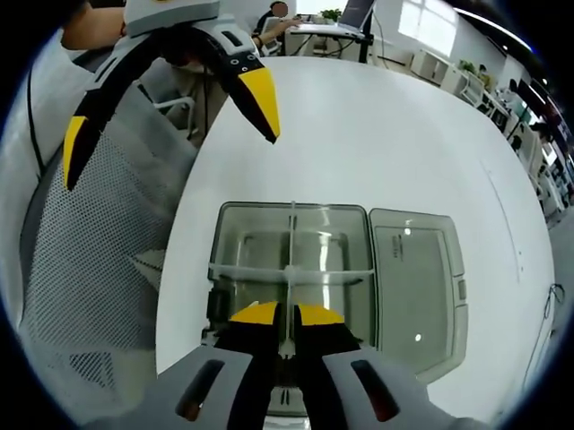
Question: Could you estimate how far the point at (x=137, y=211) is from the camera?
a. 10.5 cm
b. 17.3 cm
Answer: b

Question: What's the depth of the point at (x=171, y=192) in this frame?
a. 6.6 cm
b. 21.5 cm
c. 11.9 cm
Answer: b

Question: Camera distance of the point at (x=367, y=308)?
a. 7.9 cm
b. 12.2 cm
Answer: b

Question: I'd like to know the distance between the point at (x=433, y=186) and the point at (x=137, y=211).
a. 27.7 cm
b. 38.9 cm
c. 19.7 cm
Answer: b

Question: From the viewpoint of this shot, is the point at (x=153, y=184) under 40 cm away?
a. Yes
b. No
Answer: a

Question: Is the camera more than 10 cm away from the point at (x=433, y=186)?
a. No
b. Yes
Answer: b

